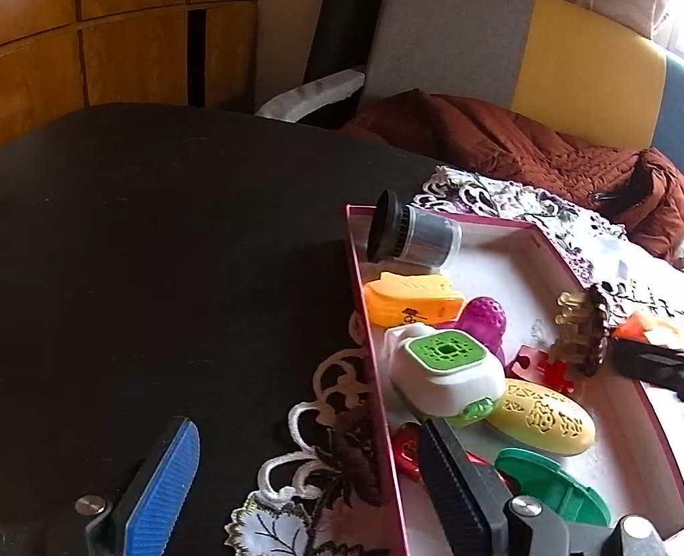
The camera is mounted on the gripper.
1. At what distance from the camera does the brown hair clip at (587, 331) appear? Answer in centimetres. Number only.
23.5
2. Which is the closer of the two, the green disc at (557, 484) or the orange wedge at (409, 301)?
green disc
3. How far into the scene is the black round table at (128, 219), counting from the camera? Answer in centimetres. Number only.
34.2
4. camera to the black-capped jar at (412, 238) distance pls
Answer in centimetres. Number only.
30.3
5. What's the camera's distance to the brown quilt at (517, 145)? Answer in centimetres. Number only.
72.5
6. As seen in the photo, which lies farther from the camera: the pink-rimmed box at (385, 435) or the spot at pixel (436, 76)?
spot at pixel (436, 76)
